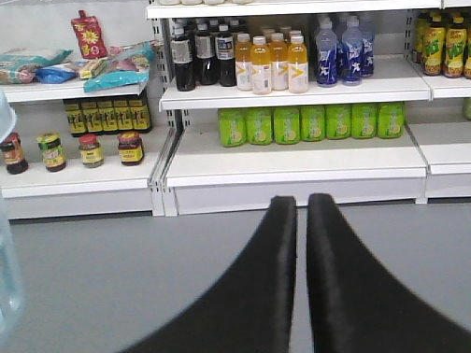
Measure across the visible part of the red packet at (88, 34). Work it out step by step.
Actual span ≈ 8.2 cm
Edges: (78, 38), (100, 30)
Apparent span = √((100 − 78)² + (38 − 30)²) = 23 px
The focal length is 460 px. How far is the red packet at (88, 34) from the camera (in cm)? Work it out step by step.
Distance = focal length × actual span ÷ apparent span = 460 × 8.2 ÷ 23 = 164.0 cm
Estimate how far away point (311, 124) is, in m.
1.694
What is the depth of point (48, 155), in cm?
159.5
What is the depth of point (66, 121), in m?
1.820
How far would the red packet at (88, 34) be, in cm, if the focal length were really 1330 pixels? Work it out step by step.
Distance = focal length × actual span ÷ apparent span = 1330 × 8.2 ÷ 23 = 474.2 cm
